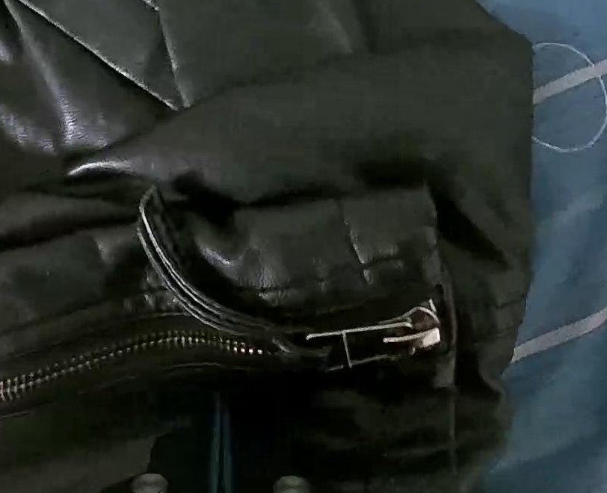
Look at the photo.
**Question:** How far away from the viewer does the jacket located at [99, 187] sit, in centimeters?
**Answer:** Roughly 10.3 centimeters.

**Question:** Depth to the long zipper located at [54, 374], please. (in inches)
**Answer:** Close to 3.8 inches.

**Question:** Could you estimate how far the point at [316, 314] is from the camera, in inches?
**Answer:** About 3.8 inches from the camera.

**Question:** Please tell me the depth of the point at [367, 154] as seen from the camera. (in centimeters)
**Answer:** About 10.3 centimeters from the camera.

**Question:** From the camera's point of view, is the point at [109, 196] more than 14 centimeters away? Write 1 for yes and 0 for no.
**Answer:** 0

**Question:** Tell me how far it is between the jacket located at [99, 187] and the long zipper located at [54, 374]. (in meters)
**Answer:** Roughly 0.046 meters in a straight line.

